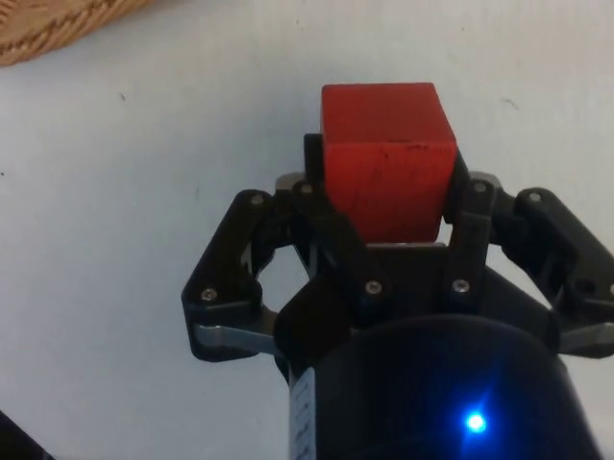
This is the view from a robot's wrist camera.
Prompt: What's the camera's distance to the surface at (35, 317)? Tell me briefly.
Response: It's roughly 514 mm from the lens.

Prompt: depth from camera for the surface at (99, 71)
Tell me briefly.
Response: Approximately 380 mm.

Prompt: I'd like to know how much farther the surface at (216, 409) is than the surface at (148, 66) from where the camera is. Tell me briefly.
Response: The surface at (216, 409) is farther by 223 mm.

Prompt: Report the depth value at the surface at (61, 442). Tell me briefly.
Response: Approximately 632 mm.

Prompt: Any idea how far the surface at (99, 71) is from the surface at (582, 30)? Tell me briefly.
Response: 305 mm

